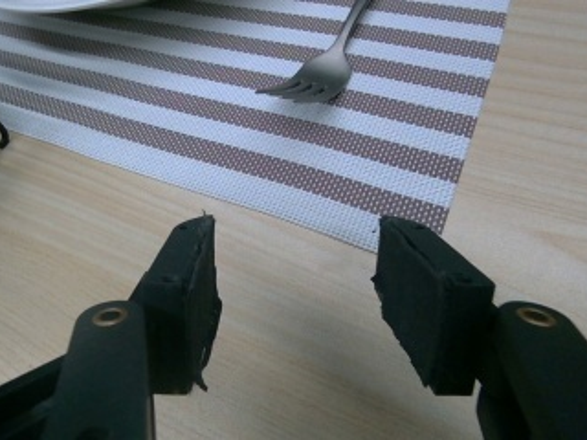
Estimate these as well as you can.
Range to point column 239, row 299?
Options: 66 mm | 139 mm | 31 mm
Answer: 139 mm
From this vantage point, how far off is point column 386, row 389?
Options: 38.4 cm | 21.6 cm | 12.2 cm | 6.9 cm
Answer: 12.2 cm
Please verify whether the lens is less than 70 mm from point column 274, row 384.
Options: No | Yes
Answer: No
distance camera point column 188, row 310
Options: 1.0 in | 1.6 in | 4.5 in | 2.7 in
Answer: 2.7 in
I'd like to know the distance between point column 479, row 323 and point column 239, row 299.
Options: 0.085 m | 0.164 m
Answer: 0.085 m
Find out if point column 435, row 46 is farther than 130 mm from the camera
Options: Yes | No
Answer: Yes
